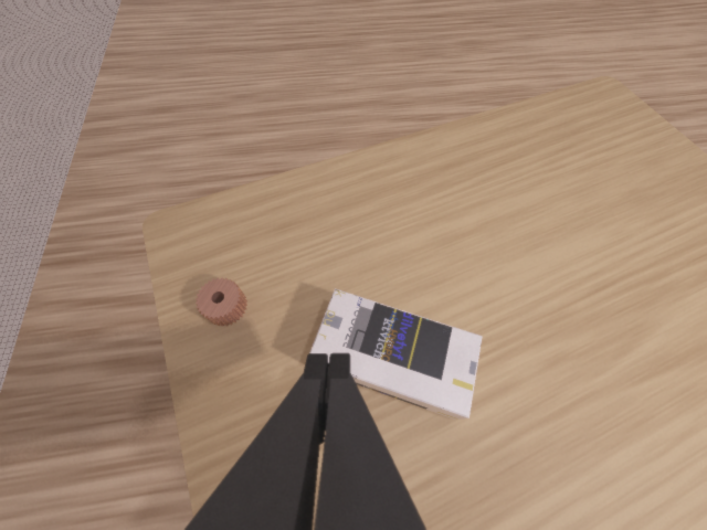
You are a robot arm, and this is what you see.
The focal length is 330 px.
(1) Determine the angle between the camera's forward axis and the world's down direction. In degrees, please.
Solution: 26
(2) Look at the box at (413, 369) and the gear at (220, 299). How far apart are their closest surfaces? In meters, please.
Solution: 0.058
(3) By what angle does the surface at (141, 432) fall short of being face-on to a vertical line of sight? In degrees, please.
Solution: 0
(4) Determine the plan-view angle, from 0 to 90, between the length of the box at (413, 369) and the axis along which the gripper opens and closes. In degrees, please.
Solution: 20
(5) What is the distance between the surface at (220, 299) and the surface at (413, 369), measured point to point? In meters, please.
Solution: 0.138
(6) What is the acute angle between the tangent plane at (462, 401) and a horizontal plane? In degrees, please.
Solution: 0
